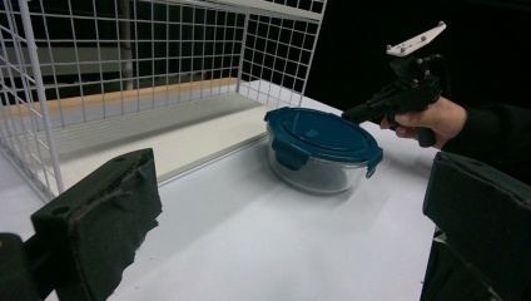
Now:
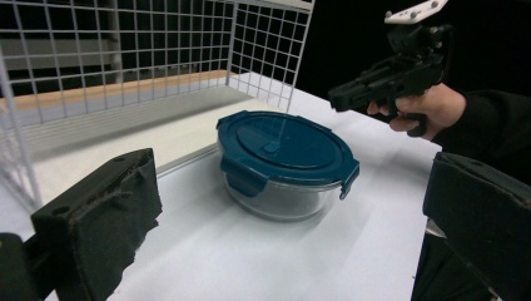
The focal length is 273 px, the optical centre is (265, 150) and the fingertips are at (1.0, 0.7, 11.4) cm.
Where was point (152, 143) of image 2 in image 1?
[167, 147]
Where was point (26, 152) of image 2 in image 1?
[55, 153]
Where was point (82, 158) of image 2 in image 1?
[99, 161]
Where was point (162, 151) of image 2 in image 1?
[176, 154]
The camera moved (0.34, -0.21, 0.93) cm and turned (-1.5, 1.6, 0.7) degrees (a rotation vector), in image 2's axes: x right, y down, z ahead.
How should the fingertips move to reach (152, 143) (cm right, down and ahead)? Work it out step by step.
Match in image 1: (167, 147)
Lens distortion: small
With the camera's turn undone = (167, 147) rotated by (1.5, -1.6, -0.7) degrees = (158, 141)
Disparity in x = 158 - 152 = 6 px, too small to triangulate
Depth ≈ 33.5 cm
Right of the camera = (x - centre x) × depth / focal length = (152 - 265) × 33.5 / 273 = -13.9 cm
Down from the camera = (y - centre y) × depth / focal length = (143 - 150) × 33.5 / 273 = -0.9 cm
Offset = (right, down, depth) - fingertips = (-13.9, -0.9, 33.5) - (1.0, 0.7, 11.4) = (-14.9, -1.6, 22.1) cm
Between the fingers? no
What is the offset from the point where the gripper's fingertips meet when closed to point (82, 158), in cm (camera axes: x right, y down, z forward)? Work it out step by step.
Match in image 1: (99, 161)
Lens distortion: small
With the camera's turn undone = (99, 161) rotated by (1.5, -1.6, -0.7) degrees = (89, 156)
Disparity in x = 89 - 82 = 7 px, too small to triangulate
Depth ≈ 28.4 cm
Right of the camera ≈ -19.3 cm
Down from the camera ≈ 0.8 cm
Offset = (right, down, depth) - fingertips = (-19.3, 0.8, 28.4) - (1.0, 0.7, 11.4) = (-20.3, 0.1, 17.0) cm
Between the fingers? no
